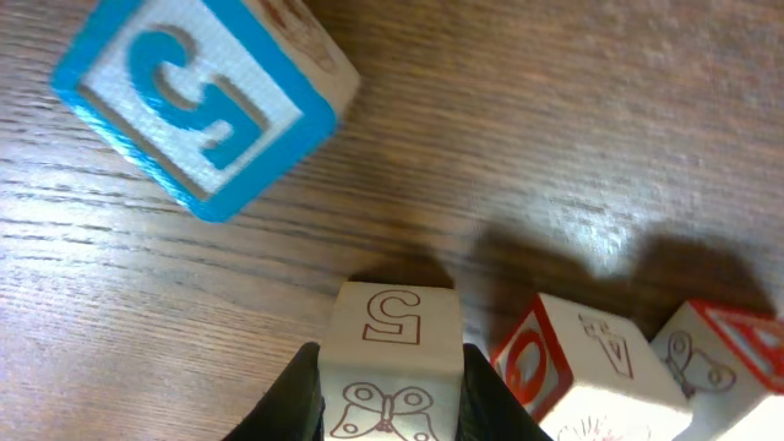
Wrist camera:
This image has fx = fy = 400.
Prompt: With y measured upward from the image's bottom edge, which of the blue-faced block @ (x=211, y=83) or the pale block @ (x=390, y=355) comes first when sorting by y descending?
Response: The blue-faced block

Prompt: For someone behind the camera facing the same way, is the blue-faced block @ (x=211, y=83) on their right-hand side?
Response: No

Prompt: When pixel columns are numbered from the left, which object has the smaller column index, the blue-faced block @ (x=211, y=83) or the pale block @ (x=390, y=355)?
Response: The blue-faced block

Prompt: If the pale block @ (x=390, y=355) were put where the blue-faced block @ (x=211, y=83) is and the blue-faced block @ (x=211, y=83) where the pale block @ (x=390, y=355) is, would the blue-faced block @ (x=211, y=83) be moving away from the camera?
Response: Yes

